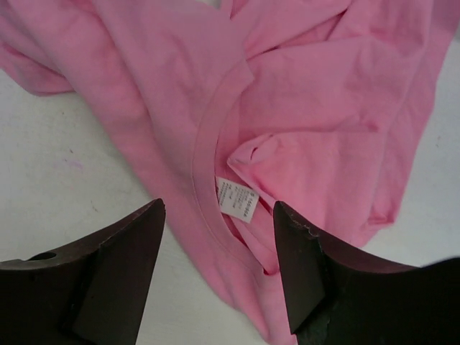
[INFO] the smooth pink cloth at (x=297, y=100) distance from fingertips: 16.8 centimetres
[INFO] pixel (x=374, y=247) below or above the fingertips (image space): below
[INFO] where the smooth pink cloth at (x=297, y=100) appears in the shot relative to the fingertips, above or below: above
